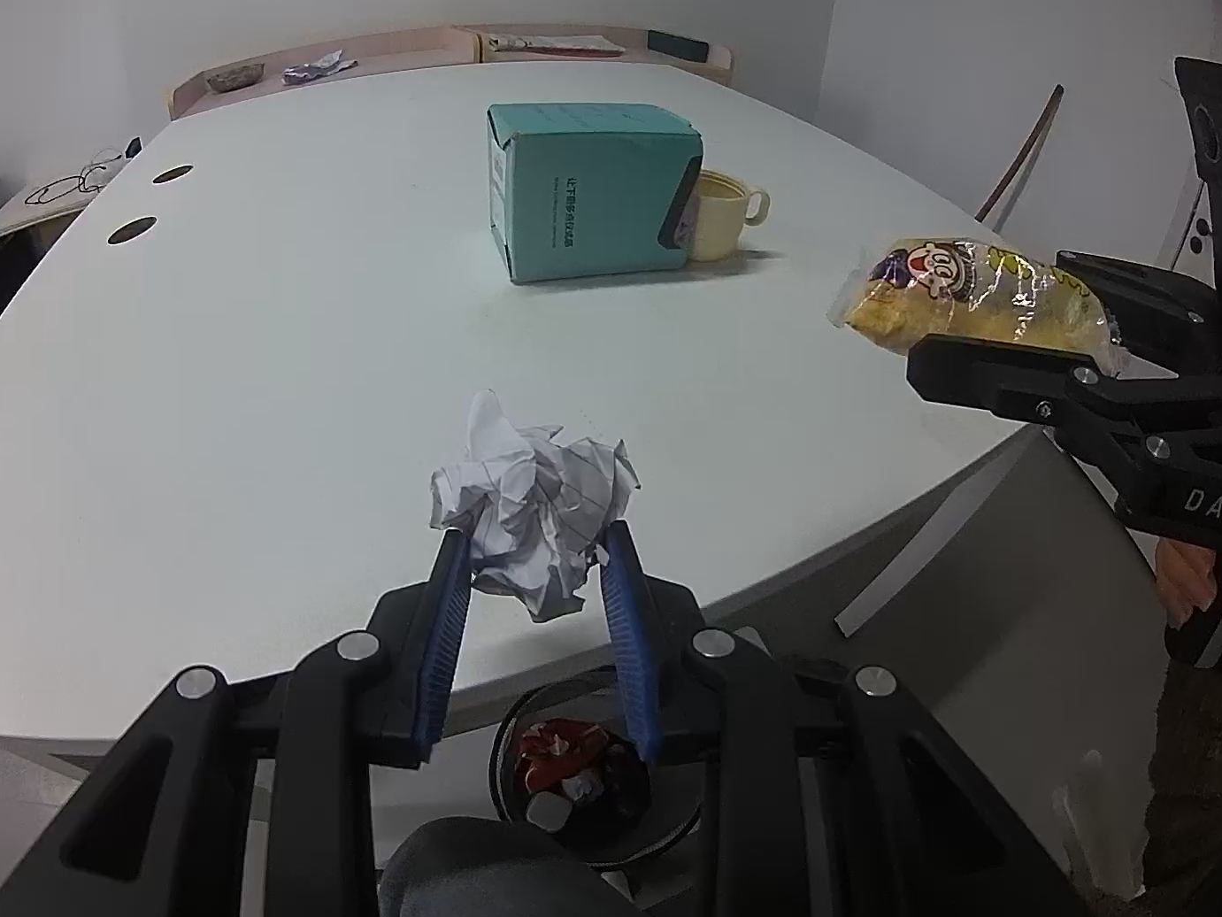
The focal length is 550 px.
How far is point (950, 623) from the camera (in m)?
0.870
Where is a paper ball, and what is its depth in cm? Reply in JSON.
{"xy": [534, 502], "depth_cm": 11.0}
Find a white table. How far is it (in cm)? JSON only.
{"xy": [272, 347], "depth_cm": 28.6}
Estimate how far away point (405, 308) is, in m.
0.315
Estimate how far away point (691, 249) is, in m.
0.351
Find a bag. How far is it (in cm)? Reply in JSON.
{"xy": [972, 298], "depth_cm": 10.5}
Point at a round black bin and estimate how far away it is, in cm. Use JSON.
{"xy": [582, 781], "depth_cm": 66.5}
